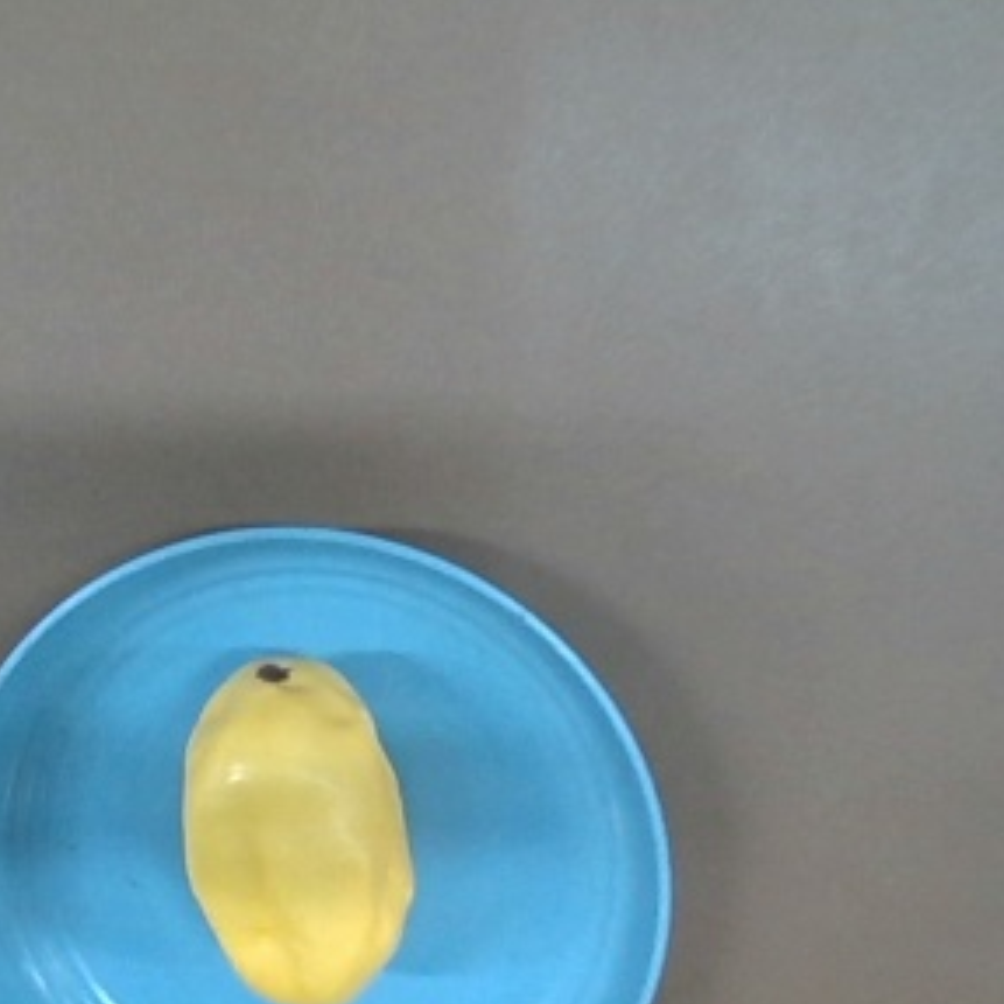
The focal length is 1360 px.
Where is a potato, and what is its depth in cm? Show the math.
Location: (299, 837)
Edges: (187, 853), (404, 817)
Apparent size = √((404 − 187)² + (853 − 817)²) = 220 px
True size ≈ 5.3 cm
Distance from the camera = focal length × true size ÷ apparent size = 1360 × 5.3 ÷ 220 = 32.8 cm
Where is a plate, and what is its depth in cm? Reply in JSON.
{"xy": [533, 823], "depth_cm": 37.2}
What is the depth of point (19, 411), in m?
0.364
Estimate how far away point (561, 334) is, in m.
0.352
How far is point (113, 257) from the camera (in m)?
0.354
